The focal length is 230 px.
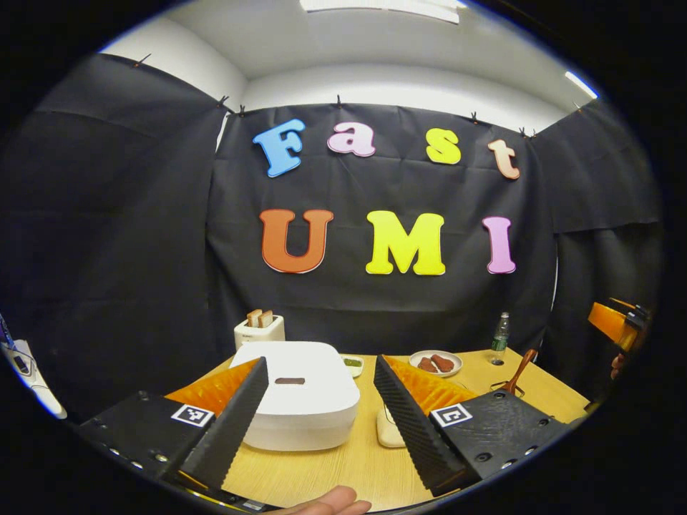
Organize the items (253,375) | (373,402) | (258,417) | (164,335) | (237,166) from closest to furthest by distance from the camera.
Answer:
1. (253,375)
2. (258,417)
3. (373,402)
4. (164,335)
5. (237,166)

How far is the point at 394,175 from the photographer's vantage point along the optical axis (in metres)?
0.92

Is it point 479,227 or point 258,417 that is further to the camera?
point 479,227

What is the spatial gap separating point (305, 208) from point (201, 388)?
0.91 metres

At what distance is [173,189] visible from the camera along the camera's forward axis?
695 mm

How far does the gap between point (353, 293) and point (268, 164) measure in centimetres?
75.9

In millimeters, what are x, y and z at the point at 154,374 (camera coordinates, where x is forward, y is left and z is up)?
(549, 750, -531)

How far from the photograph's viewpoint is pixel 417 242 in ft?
2.93

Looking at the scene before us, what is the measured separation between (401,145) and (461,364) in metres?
1.05

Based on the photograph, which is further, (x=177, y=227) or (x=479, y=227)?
(x=479, y=227)

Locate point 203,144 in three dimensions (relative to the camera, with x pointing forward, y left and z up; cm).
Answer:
(79.3, 64.3, 61.4)

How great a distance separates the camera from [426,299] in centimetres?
87.1

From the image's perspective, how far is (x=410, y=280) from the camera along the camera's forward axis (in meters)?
0.89

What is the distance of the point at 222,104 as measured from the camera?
0.83m

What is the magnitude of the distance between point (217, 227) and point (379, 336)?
0.87 m

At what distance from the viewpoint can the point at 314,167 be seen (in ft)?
3.10

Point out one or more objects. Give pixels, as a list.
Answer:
- rice cooker (297, 389)
- table (331, 476)

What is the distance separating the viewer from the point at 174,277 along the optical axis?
28.41 inches
